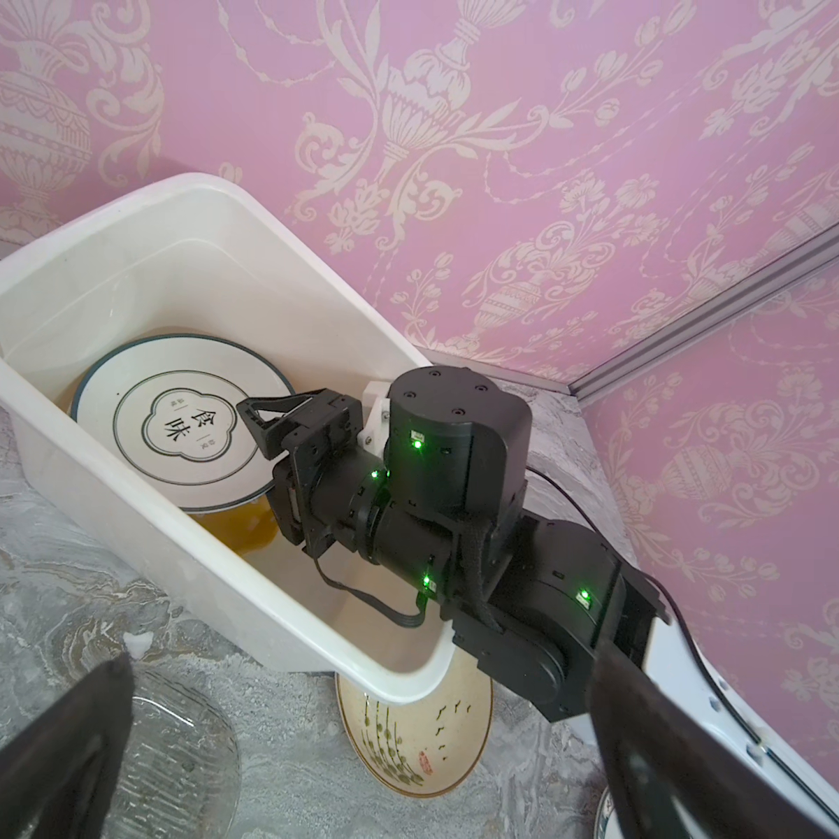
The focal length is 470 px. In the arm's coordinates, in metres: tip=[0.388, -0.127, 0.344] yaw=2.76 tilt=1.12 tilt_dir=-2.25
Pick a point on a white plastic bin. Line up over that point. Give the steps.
White plastic bin: pixel (182, 257)
Going straight down, the gripper lands at: (111, 725)
Offset right in the image: about -0.042 m, after correcting for the viewing angle (in raw pixels, the point is right of the landing spot)
Offset up in the image: about 0.303 m
Image right, in the arm's axes = (cos(yaw), sin(yaw)) = (cos(2.76), sin(2.76)) = (-0.928, 0.372)
Image up, in the arm's axes = (-sin(yaw), cos(yaw)) = (-0.372, -0.928)
Move = offset right * image right + offset up * image up = -0.042 * (-0.928, 0.372) + 0.303 * (-0.372, -0.928) = (-0.074, -0.297) m
New position = tip + move = (0.388, -0.127) + (-0.074, -0.297) = (0.314, -0.424) m
Length of the move = sqrt((-0.074)^2 + (-0.297)^2) = 0.306 m
Lined up before moving (within 0.02 m)? 0.306 >= 0.02, so no
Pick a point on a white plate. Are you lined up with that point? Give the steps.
White plate: pixel (159, 394)
Going straight down, the gripper lands at: (111, 725)
Offset right in the image: about -0.027 m, after correcting for the viewing angle (in raw pixels, the point is right of the landing spot)
Offset up in the image: about 0.231 m
Image right, in the arm's axes = (cos(yaw), sin(yaw)) = (cos(2.76), sin(2.76)) = (-0.928, 0.372)
Image up, in the arm's axes = (-sin(yaw), cos(yaw)) = (-0.372, -0.928)
Move = offset right * image right + offset up * image up = -0.027 * (-0.928, 0.372) + 0.231 * (-0.372, -0.928) = (-0.061, -0.224) m
New position = tip + move = (0.388, -0.127) + (-0.061, -0.224) = (0.327, -0.351) m
Length of the move = sqrt((-0.061)^2 + (-0.224)^2) = 0.232 m
Lined up (within 0.02 m)? 0.232 >= 0.02, so no
